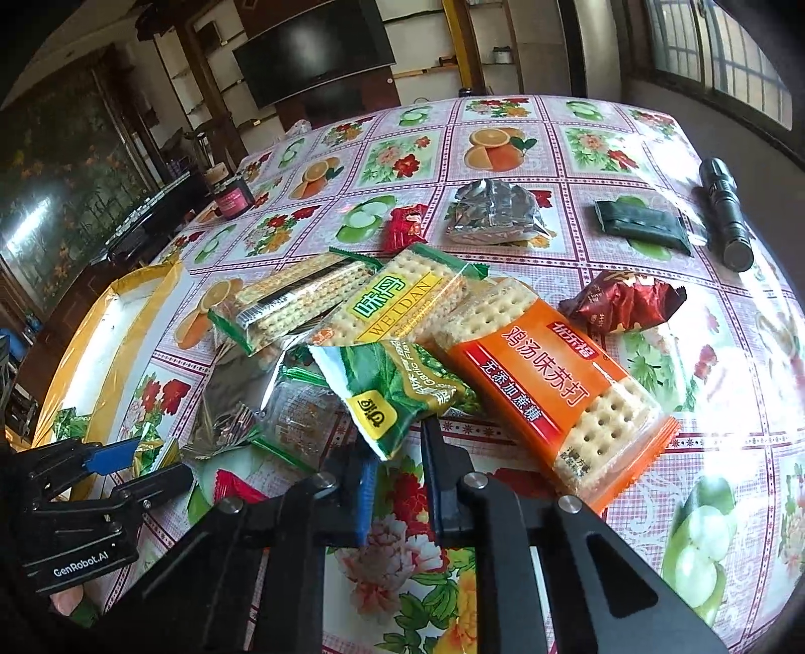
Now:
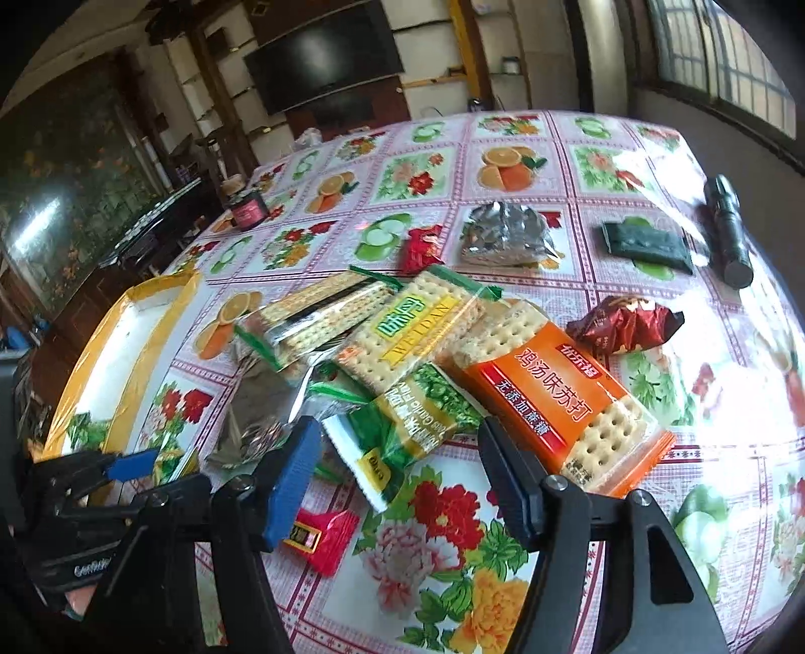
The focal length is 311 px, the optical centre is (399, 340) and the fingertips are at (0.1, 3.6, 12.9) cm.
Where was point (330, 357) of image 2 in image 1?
[304, 340]
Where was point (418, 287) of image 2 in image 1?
[399, 265]
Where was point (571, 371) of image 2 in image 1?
[564, 351]
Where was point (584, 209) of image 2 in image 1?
[575, 188]
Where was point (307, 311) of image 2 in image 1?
[281, 293]
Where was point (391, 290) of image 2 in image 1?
[370, 270]
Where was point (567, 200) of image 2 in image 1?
[558, 180]
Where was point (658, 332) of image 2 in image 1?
[658, 309]
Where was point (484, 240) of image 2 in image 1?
[469, 218]
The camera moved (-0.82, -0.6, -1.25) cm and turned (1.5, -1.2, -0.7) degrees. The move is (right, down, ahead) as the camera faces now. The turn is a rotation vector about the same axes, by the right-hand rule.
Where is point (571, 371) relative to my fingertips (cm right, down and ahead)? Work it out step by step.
Match in image 1: (564, 351)
Lens distortion: too large to triangulate
Depth ≈ 13.2 cm
Right of the camera ≈ 8.2 cm
Down from the camera ≈ 1.5 cm
From the fingertips = (right, down, depth) − fingertips = (8.2, 1.5, 13.2) − (0.1, 3.6, 12.9) = (8.1, -2.1, 0.3) cm
Would closing now pinch that exact spot? no
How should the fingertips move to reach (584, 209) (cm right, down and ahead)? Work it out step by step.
Match in image 1: (575, 188)
Lens distortion: too large to triangulate
Depth ≈ 23.8 cm
Right of the camera ≈ 17.6 cm
Down from the camera ≈ -12.5 cm
From the fingertips = (right, down, depth) − fingertips = (17.6, -12.5, 23.8) − (0.1, 3.6, 12.9) = (17.5, -16.1, 10.9) cm
Would closing now pinch that exact spot? no
